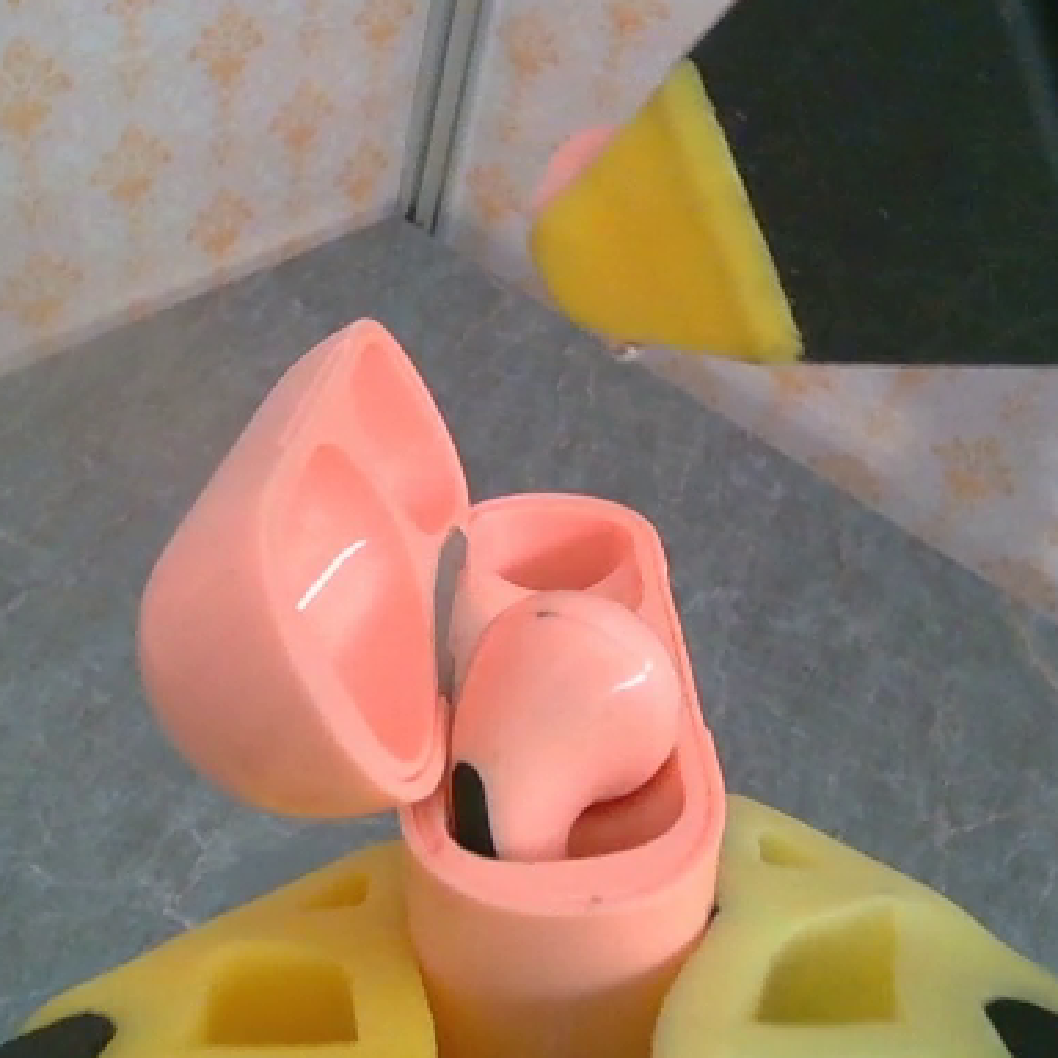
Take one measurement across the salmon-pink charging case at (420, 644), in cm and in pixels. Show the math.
Real span ≈ 4.4 cm
Opposite edges: (249, 429), (678, 967)
Span in pixels = √((678 − 249)² + (967 − 429)²) = 688 px
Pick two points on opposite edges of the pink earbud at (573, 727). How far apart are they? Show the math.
Real span ≈ 1.4 cm
Opposite edges: (453, 727), (676, 727)
Span in pixels = 676 − 453 = 223 px
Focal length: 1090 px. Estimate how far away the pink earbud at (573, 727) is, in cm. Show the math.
Depth = focal length × real span / span in pixels = 1090 × 1.4 / 223 = 6.8 cm
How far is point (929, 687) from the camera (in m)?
0.632
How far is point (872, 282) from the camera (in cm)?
11.4
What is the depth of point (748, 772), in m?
0.555
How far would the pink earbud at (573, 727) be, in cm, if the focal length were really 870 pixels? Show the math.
Depth = focal length × real span / span in pixels = 870 × 1.4 / 223 = 5.5 cm
